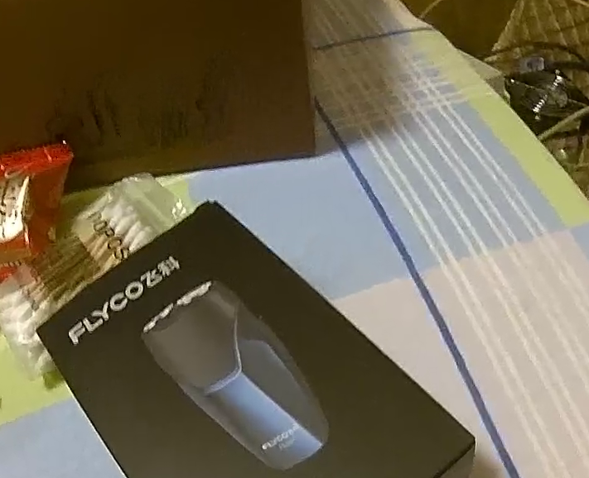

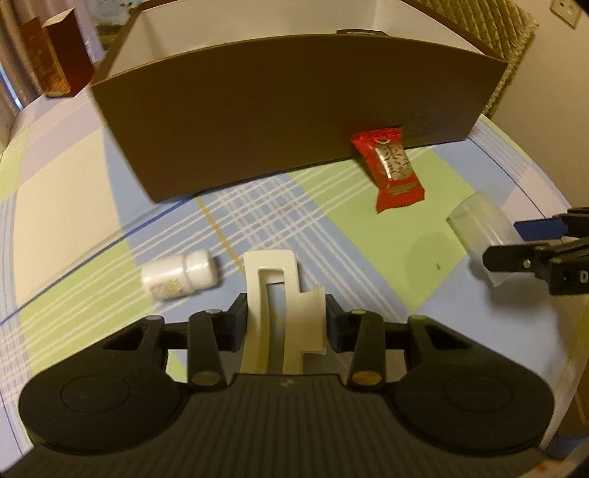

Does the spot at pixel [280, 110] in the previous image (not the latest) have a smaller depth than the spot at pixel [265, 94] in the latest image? No.
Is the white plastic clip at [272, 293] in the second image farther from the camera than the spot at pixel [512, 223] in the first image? No.
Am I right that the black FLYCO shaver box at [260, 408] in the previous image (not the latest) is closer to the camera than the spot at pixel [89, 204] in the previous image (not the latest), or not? Yes.
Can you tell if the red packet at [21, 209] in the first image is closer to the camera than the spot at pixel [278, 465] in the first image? No.
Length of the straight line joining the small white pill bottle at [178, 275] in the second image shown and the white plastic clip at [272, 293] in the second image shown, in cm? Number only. 5.9
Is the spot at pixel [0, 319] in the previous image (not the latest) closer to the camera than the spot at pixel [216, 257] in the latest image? No.
